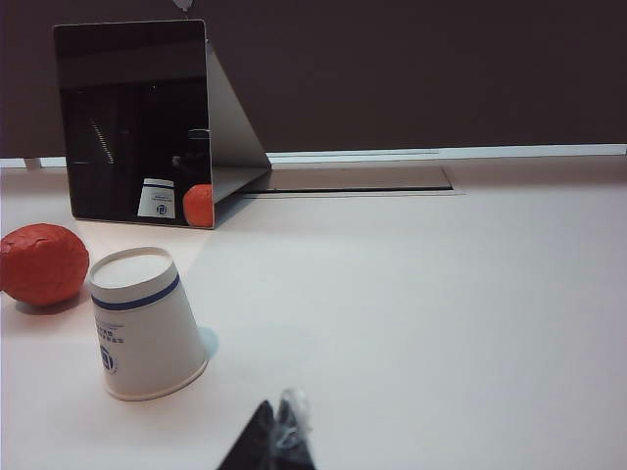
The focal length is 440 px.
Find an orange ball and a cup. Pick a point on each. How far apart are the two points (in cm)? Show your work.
Orange ball: at (44, 258), depth ~ 37.7 cm
Cup: at (153, 352), depth ~ 29.6 cm
Gap across the image ~ 13.4 cm
Depth gap = 37.7 - 29.6 = 8.1 cm
Total distance = sqrt(gap across the image**2 + depth gap**2) = sqrt(13.4**2 + 8.1**2) = 15.7 cm
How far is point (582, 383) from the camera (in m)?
0.302
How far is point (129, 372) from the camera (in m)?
0.298
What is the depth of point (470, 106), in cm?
68.5
